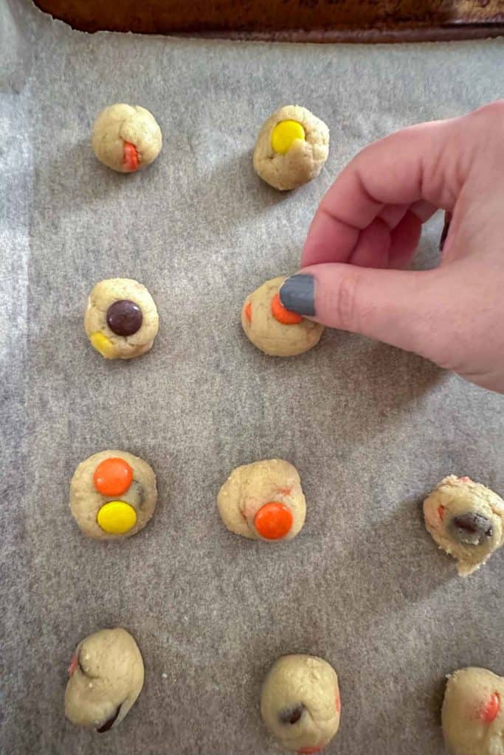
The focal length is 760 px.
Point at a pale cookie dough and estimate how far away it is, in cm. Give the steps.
Position in the image: (103, 680)
Edges: (88, 727), (120, 628)
Size in the image = √((120 − 88)² + (727 − 628)²) = 104 px
Actual size ≈ 3.7 cm
Distance from the camera = focal length × actual size / size in the image = 760 × 3.7 / 104 = 27.0 cm
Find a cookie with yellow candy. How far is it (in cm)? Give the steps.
Position in the image: (113, 495)
Edges: (88, 536), (136, 456)
Size in the image = √((136 − 88)² + (536 − 456)²) = 93 px
Actual size ≈ 3.4 cm
Distance from the camera = focal length × actual size / size in the image = 760 × 3.4 / 93 = 27.8 cm
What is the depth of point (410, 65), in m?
0.344
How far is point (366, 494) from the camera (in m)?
0.297
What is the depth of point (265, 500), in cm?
27.8
